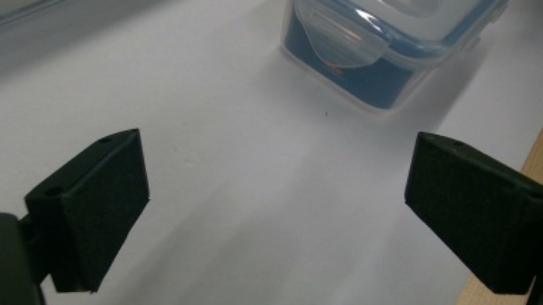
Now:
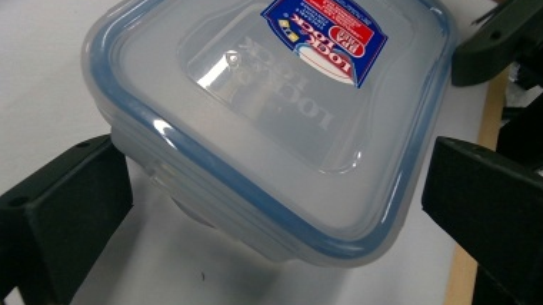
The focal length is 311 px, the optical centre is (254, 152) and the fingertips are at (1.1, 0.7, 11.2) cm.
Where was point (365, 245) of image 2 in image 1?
[444, 43]
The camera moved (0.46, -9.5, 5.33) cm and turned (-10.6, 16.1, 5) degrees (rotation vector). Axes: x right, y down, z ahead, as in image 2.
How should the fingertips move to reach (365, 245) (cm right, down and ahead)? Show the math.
In image 1: (444, 43)
Lens distortion: small
Corrected for the turn = (444, 43) rotated by (10.6, -16.1, -5) degrees = (338, -22)
Disparity in y = -22 − 245 = -267 px
Pixels from centre = -22 − 152 = -174 px
Depth = (focal length × move down − pixels from centre × move ahead) / disparity = (311 × (-9.5) − (-174) × 5.33) / (-267) = (-2954.5 − (-927.42)) / (-267) = -2027.08 / (-267) = 7.6 cm
Right of the camera = (x − centre x) × depth / focal length = (365 − 254) × 7.6 / 311 = 2.7 cm
Down from the camera = (y − centre y) × depth / focal length = (245 − 152) × 7.6 / 311 = 2.3 cm
Offset = (right, down, depth) − fingertips = (2.7, 2.3, 7.6) − (1.1, 0.7, 11.2) = (1.6, 1.6, -3.6) cm
Between the fingers? maybe
